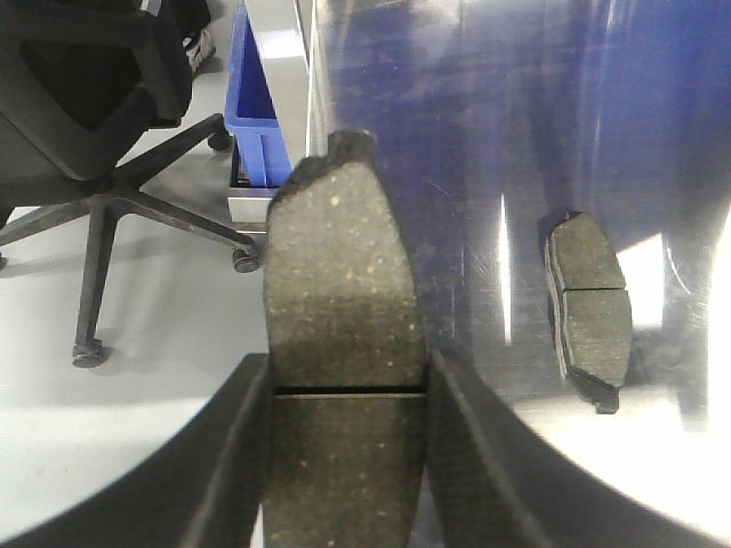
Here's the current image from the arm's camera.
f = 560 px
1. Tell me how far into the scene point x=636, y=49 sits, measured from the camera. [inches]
I'd estimate 16.1 inches.
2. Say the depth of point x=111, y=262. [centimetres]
It's roughly 122.6 centimetres from the lens.
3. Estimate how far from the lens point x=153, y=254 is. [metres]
I'd say 1.227 metres.
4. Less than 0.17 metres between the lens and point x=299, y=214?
yes
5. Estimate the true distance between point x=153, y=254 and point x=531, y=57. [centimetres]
They're about 99.7 centimetres apart.
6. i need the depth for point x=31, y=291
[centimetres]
Around 120.8 centimetres.
